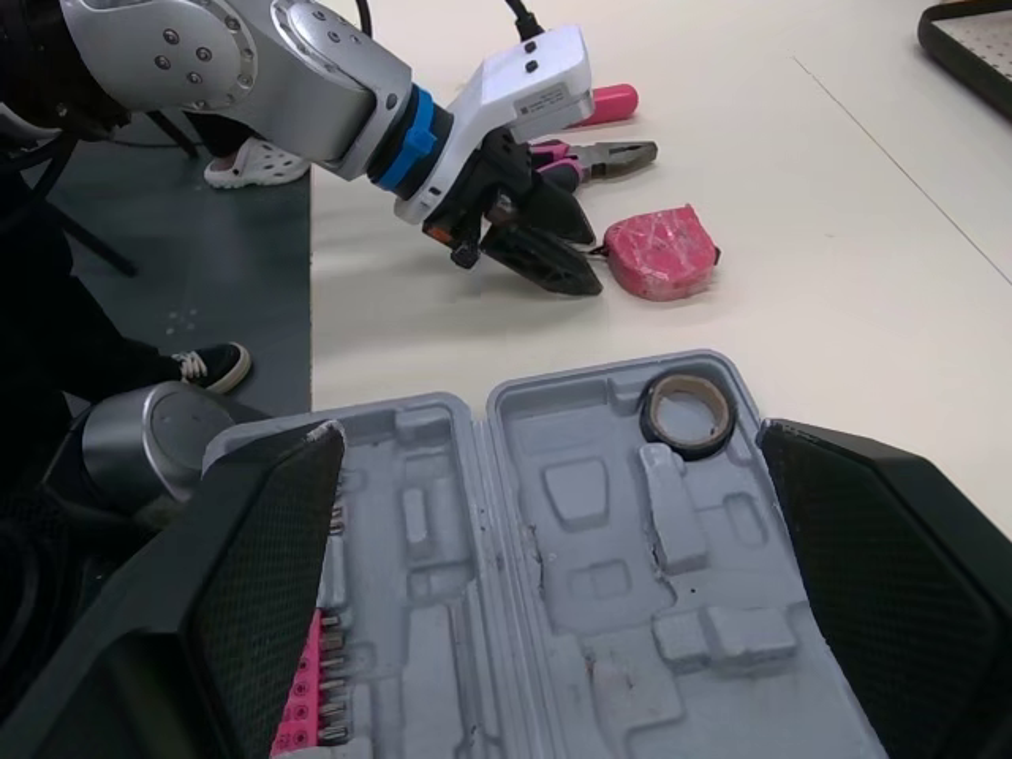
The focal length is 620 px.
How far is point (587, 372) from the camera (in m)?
0.293
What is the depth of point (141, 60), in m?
0.241
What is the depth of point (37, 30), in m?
0.232
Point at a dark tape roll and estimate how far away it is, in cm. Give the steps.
Pixel: (672, 383)
Endpoints: (644, 394), (729, 436)
Size in the image = sqrt((729 - 644)^2 + (436 - 394)^2) = 95 px
Actual size: about 4.3 cm
Depth = focal length * actual size / size in the image = 620 * 4.3 / 95 = 28.1 cm
